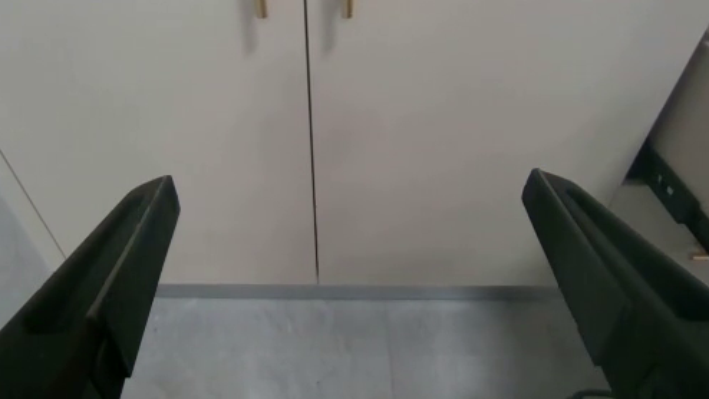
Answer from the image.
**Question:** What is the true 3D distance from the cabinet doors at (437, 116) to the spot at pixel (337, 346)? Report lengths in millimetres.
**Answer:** 435

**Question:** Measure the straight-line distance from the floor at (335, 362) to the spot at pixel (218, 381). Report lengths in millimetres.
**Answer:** 188

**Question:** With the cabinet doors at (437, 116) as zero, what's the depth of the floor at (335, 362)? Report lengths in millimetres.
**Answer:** 224

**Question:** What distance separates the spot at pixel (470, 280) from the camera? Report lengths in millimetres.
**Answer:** 736

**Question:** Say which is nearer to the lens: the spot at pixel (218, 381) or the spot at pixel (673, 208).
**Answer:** spot at pixel (673, 208)

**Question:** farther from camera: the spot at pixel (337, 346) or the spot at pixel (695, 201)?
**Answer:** spot at pixel (337, 346)

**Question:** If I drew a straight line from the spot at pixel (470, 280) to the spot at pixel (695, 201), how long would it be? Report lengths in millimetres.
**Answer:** 307

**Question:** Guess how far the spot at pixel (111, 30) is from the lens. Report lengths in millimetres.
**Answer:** 443

